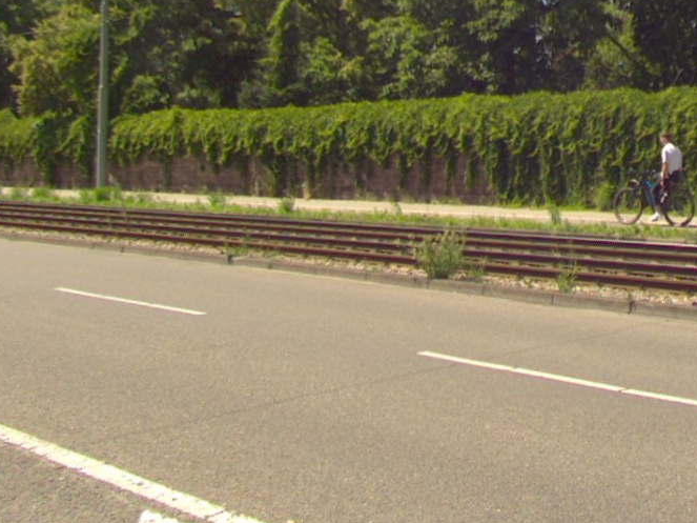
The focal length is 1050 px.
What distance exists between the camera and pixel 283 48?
38426mm

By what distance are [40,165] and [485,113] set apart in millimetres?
26518

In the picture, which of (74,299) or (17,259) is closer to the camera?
(74,299)

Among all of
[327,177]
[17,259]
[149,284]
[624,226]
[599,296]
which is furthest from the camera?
[327,177]

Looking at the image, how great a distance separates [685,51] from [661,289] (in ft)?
71.2

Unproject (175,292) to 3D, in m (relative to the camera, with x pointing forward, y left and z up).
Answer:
(12.59, 1.92, -0.31)

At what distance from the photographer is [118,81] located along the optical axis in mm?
44395

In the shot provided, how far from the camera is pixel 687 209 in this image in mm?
19698

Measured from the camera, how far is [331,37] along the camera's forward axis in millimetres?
43600

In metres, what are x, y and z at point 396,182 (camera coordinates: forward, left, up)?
(31.26, -1.47, 2.25)

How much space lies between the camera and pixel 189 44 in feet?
149

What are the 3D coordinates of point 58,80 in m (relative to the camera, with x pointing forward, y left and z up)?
(45.33, 11.76, 7.32)

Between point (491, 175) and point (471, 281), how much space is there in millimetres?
16074

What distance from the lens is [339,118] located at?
32898mm

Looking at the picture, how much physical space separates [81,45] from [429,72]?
1886cm

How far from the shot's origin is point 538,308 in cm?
1065

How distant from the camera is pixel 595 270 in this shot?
14.3 metres

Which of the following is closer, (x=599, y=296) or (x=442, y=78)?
(x=599, y=296)

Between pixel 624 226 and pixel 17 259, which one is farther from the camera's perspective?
pixel 624 226

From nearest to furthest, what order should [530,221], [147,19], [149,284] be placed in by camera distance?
[149,284], [530,221], [147,19]

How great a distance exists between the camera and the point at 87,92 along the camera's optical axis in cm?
4497

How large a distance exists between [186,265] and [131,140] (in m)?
27.1

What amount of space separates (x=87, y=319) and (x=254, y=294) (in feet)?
7.65
